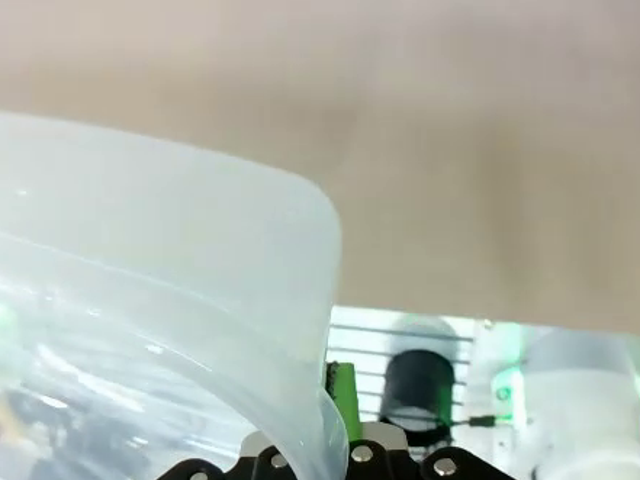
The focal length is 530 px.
<question>Tell me the distance between the surface at (230, 42) and the surface at (457, 295). No need to be exact.</question>
<answer>229mm.</answer>
<question>Which of these is closer to the viewer: the surface at (483, 54) or the surface at (193, 137)?</question>
<answer>The surface at (483, 54).</answer>
<question>I want to know how far the surface at (360, 83) is from the camera. No need to be exact.</question>
<answer>314mm.</answer>
<question>I'd like the distance from the camera to the surface at (301, 121). No need to be exact.</question>
<answer>333mm.</answer>
<question>Check: the surface at (457, 295) nearer than 630mm to camera?</question>
<answer>Yes.</answer>
